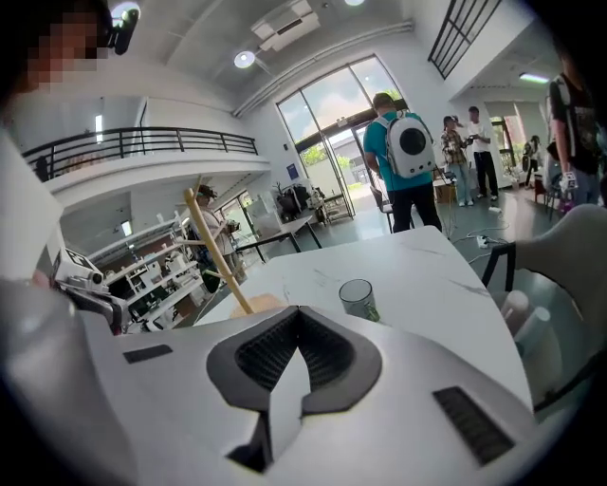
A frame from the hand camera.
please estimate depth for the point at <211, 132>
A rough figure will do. 2.9 metres.
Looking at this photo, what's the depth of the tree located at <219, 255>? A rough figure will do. 0.3 metres.
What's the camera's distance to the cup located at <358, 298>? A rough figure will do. 0.2 metres.
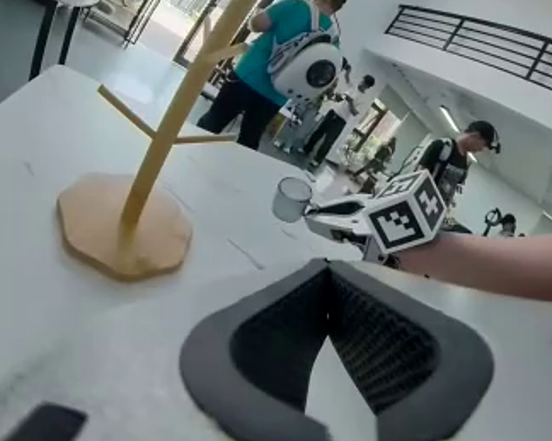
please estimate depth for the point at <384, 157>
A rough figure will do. 4.7 metres.
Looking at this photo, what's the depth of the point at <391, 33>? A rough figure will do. 3.7 metres.
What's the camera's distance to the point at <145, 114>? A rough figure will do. 0.5 metres.
